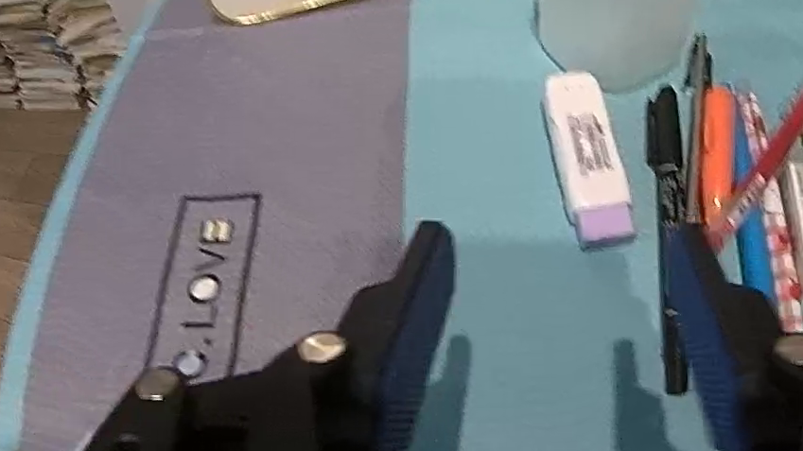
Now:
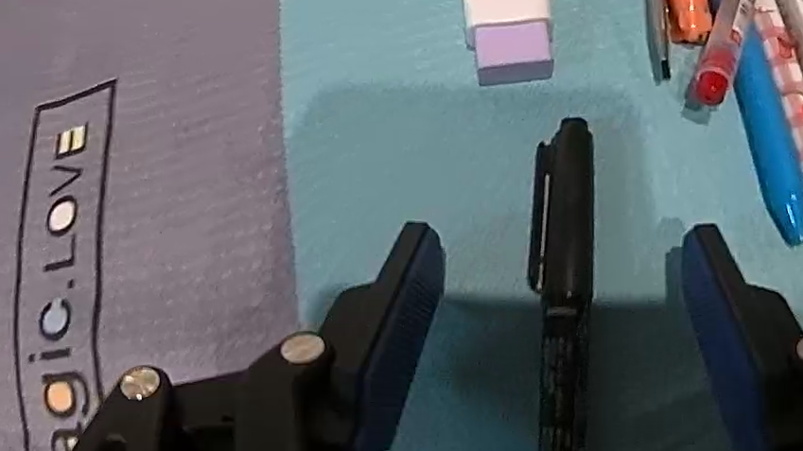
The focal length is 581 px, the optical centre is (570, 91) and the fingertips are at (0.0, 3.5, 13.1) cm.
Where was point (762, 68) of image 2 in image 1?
[762, 257]
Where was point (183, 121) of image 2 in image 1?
[320, 239]
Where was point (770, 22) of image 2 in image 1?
[774, 221]
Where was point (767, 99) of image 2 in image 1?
[763, 280]
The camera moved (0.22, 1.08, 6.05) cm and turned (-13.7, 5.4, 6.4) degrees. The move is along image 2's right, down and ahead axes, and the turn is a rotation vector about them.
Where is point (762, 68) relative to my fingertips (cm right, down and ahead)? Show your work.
In image 1: (762, 257)
Lens distortion: too large to triangulate
Depth ≈ 15.7 cm
Right of the camera ≈ 5.4 cm
Down from the camera ≈ -0.7 cm
Offset = (right, down, depth) − fingertips = (5.4, -0.7, 15.7) − (0.0, 3.5, 13.1) = (5.4, -4.2, 2.6) cm
Between the fingers? no
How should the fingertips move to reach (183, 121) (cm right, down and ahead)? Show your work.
In image 1: (320, 239)
Lens distortion: too large to triangulate
Depth ≈ 14.3 cm
Right of the camera ≈ -11.4 cm
Down from the camera ≈ 0.9 cm
Offset = (right, down, depth) − fingertips = (-11.4, 0.9, 14.3) − (0.0, 3.5, 13.1) = (-11.4, -2.6, 1.2) cm
Between the fingers? no
